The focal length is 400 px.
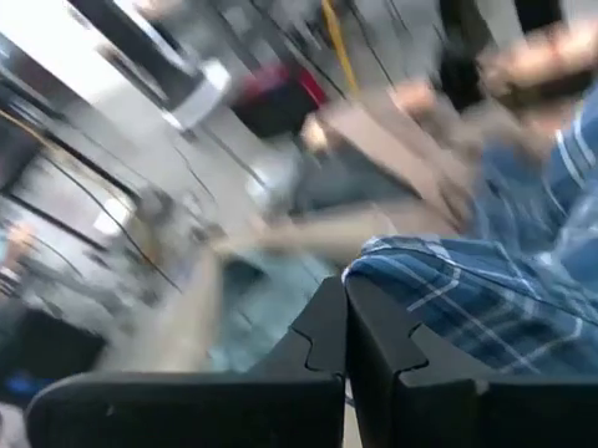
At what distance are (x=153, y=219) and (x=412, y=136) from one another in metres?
2.88

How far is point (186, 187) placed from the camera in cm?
316.0

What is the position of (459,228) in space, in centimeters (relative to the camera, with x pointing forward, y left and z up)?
(49.2, -19.7, -0.5)

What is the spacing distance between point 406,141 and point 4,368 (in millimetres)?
2454

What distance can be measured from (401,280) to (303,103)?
2390 mm

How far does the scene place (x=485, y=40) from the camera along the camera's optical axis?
564 millimetres

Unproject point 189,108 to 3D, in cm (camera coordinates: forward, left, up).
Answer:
(200.9, 54.1, 57.2)

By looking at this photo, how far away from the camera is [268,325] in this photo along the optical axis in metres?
0.47

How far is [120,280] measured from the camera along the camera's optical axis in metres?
2.85

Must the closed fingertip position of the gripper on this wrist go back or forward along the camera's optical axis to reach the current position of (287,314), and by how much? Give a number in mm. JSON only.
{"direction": "forward", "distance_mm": 350}

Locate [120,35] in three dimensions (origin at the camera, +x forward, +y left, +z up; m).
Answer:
(1.780, 0.788, 0.832)

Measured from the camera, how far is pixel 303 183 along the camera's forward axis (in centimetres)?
65.4

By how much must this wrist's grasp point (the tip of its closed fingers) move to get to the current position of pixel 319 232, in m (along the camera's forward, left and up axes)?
(0.351, -0.012, 0.011)

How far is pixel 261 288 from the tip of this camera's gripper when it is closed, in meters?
0.37

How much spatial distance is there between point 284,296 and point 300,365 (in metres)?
0.40

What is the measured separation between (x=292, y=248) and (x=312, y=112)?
2078 mm

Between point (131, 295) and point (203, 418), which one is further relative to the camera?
point (131, 295)

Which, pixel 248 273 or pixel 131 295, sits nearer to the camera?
pixel 248 273

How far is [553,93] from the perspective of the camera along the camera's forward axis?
1.952ft

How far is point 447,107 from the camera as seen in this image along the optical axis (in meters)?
0.62

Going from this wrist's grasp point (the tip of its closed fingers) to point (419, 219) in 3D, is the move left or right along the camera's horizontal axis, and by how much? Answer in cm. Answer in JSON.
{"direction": "right", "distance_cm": 14.0}

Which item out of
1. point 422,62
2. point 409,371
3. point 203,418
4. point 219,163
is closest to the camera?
point 203,418

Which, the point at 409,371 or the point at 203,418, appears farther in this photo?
the point at 409,371

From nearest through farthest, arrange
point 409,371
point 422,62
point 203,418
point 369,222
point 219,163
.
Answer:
point 203,418
point 409,371
point 369,222
point 422,62
point 219,163

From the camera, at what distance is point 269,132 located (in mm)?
2674

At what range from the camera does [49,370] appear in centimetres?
225.3

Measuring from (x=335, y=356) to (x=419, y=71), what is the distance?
7.549 feet
